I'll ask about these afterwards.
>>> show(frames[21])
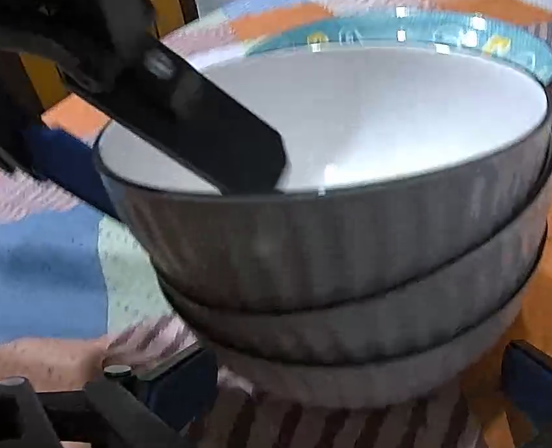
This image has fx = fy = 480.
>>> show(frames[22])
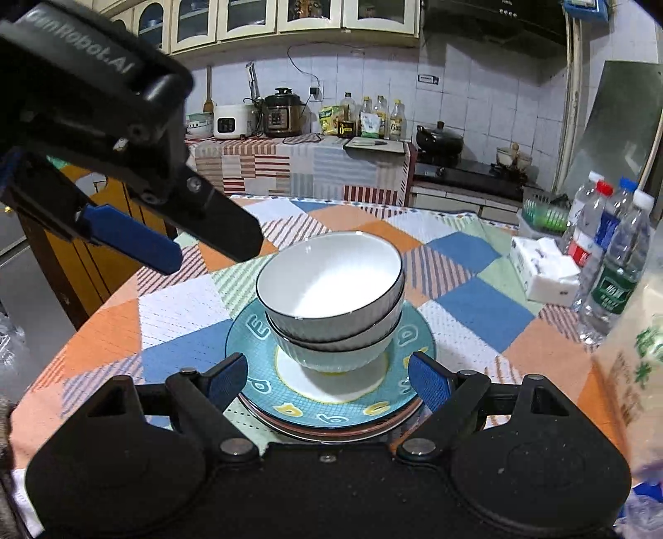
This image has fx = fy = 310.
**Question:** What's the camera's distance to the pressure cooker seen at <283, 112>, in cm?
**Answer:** 144.4 centimeters.

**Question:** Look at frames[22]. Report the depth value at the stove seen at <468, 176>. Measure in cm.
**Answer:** 130.8 centimeters.

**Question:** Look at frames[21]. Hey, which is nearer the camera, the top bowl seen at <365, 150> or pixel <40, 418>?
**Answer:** Pixel <40, 418>.

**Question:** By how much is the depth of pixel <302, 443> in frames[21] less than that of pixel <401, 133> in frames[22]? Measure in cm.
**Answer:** 141.9 centimeters.

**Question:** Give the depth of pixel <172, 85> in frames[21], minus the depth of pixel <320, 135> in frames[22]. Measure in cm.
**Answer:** -149.8 centimeters.

